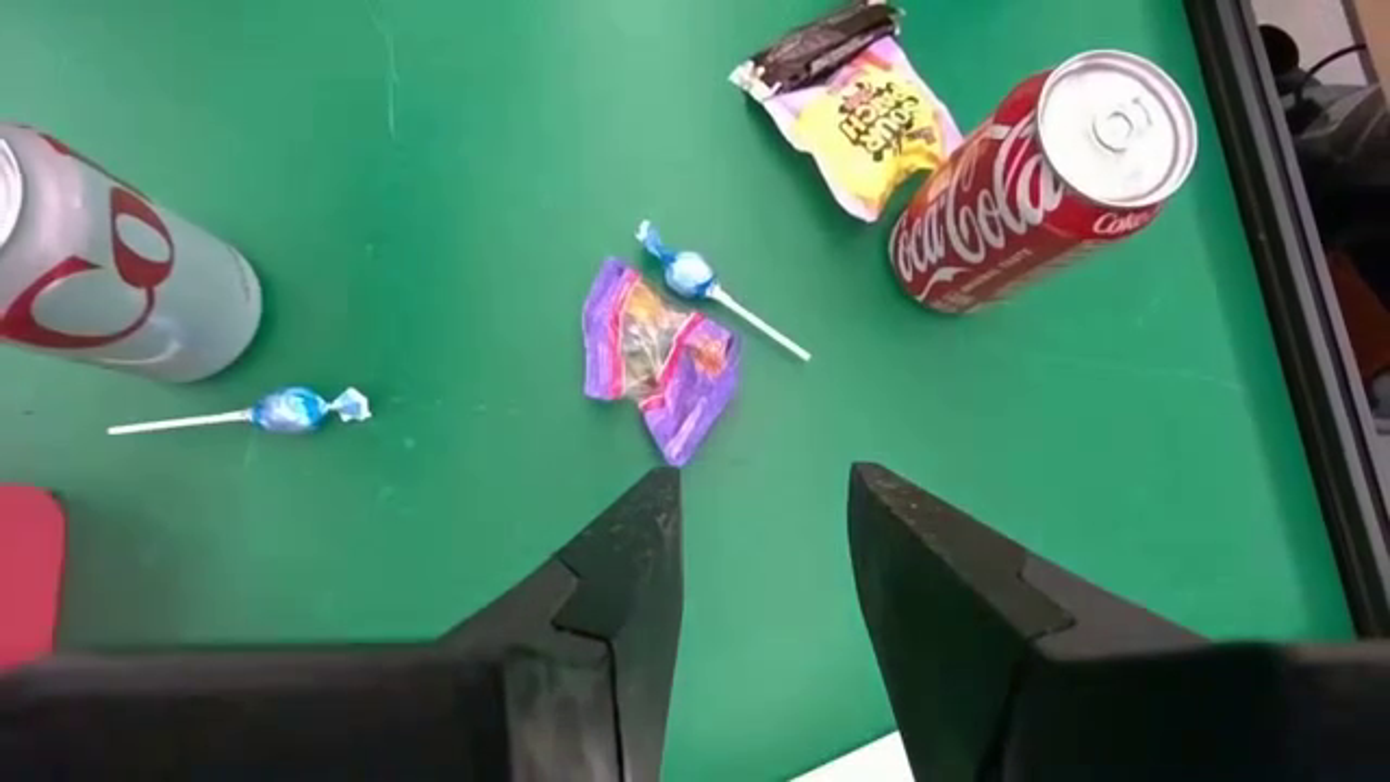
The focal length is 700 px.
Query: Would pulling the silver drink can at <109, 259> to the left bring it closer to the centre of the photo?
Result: no
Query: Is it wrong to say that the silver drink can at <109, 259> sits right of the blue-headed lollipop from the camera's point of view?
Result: yes
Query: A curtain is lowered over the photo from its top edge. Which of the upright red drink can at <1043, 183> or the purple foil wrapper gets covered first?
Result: the upright red drink can
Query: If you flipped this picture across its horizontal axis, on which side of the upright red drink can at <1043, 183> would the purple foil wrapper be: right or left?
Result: left
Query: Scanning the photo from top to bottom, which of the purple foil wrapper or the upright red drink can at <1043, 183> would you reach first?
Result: the upright red drink can
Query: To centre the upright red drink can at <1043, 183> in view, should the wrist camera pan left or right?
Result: right
